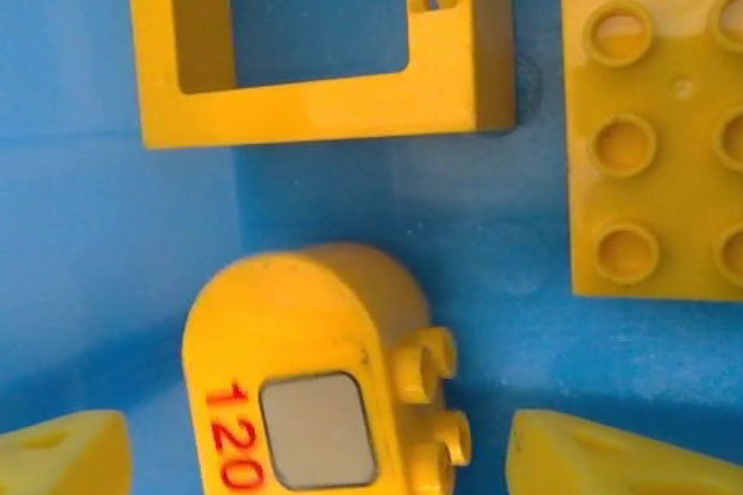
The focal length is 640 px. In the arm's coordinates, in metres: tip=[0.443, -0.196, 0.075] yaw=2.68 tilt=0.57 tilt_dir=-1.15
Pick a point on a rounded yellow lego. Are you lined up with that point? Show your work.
Rounded yellow lego: pixel (330, 441)
Going straight down, the gripper lands at: (360, 405)
Error right in the picture: about -0.005 m
Error up in the picture: about -0.007 m
Picture right, in the arm's axes = (cos(yaw), sin(yaw)) = (cos(2.68), sin(2.68)) = (-0.895, 0.445)
Picture up, in the arm's axes = (-sin(yaw), cos(yaw)) = (-0.445, -0.895)
Move = error right * picture right + error up * picture up = -0.005 * (-0.895, 0.445) + (-0.007) * (-0.445, -0.895) = (0.008, 0.004) m
New position = tip + move = (0.443, -0.196) + (0.008, 0.004) = (0.451, -0.192) m
Distance to move = sqrt(0.008^2 + 0.004^2) = 0.009 m
Lined up (within 0.02 m)? 0.009 < 0.02, so yes
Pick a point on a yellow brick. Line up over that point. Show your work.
Yellow brick: pixel (689, 66)
Going straight down, the gripper lands at: (360, 405)
Error right in the picture: about 0.047 m
Error up in the picture: about 0.054 m
Picture right, in the arm's axes = (cos(yaw), sin(yaw)) = (cos(2.68), sin(2.68)) = (-0.895, 0.445)
Picture up, in the arm's axes = (-sin(yaw), cos(yaw)) = (-0.445, -0.895)
Move = error right * picture right + error up * picture up = 0.047 * (-0.895, 0.445) + 0.054 * (-0.445, -0.895) = (-0.066, -0.027) m
New position = tip + move = (0.443, -0.196) + (-0.066, -0.027) = (0.377, -0.223) m
Distance to move = sqrt((-0.066)^2 + (-0.027)^2) = 0.071 m
Lined up before moving (within 0.02 m)? 0.071 >= 0.02, so no
